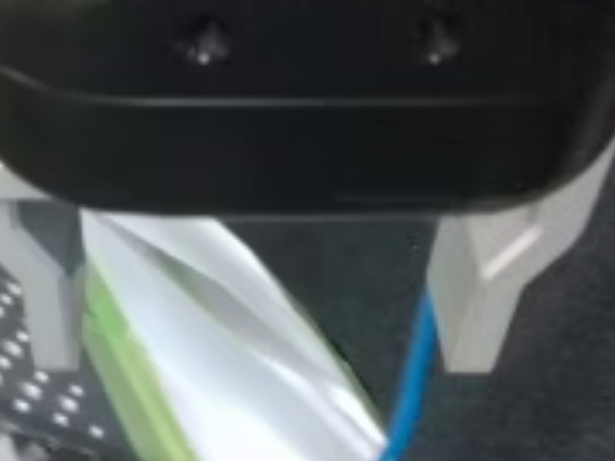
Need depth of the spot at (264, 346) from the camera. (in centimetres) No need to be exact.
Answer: 72cm
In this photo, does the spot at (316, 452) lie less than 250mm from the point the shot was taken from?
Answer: no
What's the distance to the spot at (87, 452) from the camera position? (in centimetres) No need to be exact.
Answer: 34cm
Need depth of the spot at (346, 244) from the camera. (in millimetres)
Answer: 908mm
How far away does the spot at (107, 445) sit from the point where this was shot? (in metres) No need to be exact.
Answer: 0.36m
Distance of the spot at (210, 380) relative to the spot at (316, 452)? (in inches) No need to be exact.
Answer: 4in
